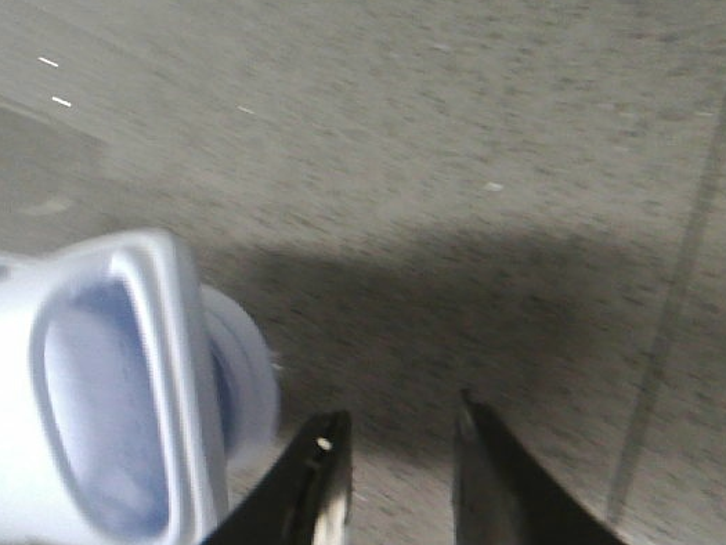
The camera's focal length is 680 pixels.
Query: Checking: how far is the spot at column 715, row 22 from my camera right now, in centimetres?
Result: roughly 27.2 cm
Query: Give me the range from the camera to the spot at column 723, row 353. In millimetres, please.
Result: roughly 241 mm
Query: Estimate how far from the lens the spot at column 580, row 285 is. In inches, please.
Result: roughly 11.1 in
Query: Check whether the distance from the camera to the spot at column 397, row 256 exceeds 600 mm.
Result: no
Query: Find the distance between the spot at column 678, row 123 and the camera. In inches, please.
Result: roughly 10.7 in
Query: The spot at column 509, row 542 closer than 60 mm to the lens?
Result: no
